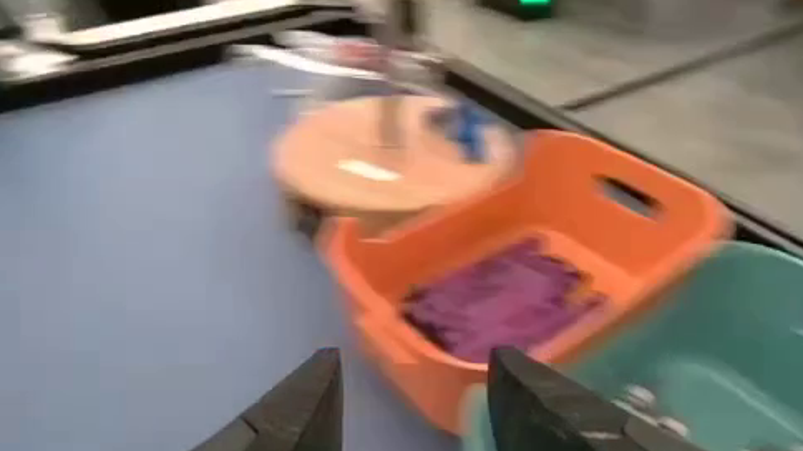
[request] Of the two upright gridlines in a rule-of-thirds overlay, which one, right or left, is closer to the orange tray seen at (x=531, y=256)?
[reply] right
[request] Should the camera pan left to bring the orange tray seen at (x=531, y=256) to the centre of the shot?
[reply] no
